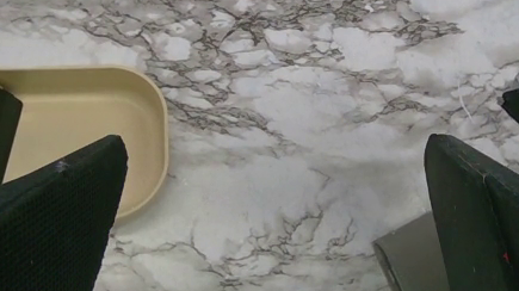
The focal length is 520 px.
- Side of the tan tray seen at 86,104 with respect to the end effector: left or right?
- left
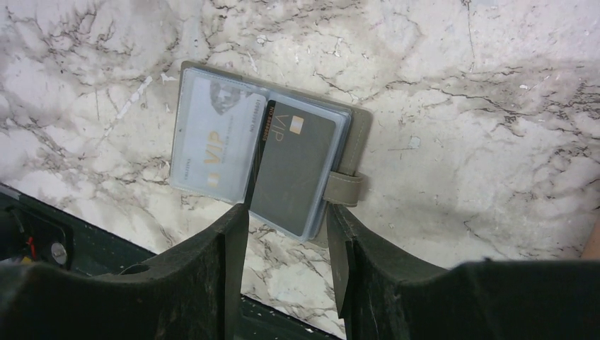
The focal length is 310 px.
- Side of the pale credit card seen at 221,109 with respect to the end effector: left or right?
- left
